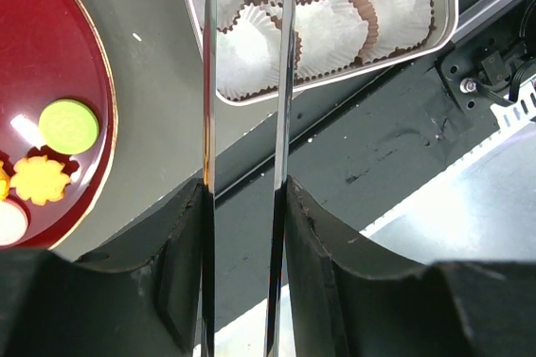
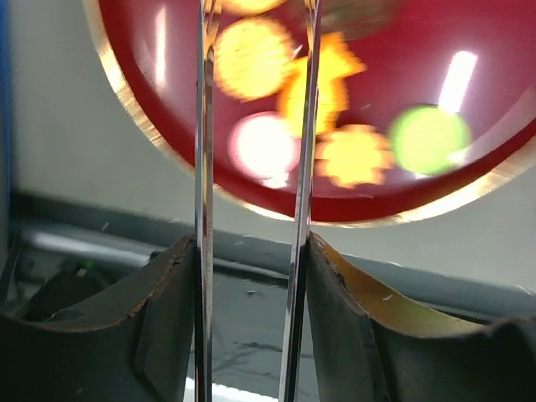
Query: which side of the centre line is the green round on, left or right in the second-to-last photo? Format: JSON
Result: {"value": "left"}
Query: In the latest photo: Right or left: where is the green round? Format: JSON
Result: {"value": "right"}
